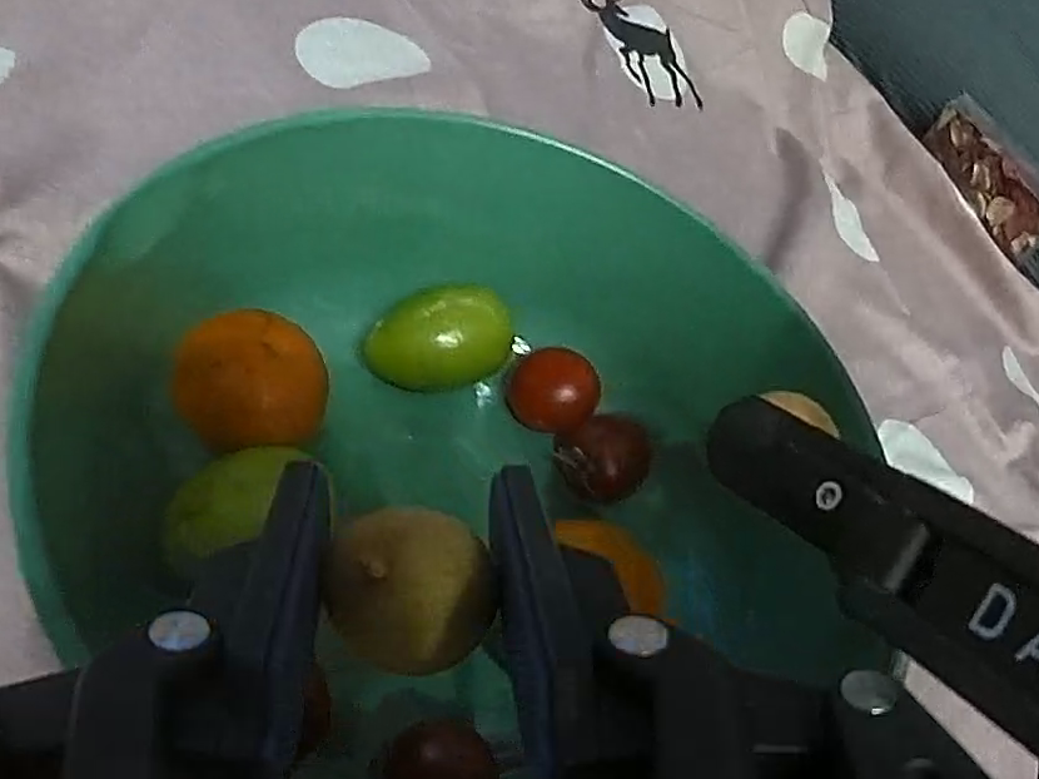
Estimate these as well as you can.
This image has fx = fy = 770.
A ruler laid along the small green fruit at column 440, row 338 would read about 47 millimeters.
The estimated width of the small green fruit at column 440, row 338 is 31 millimeters.
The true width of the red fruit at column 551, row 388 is 28 millimeters.
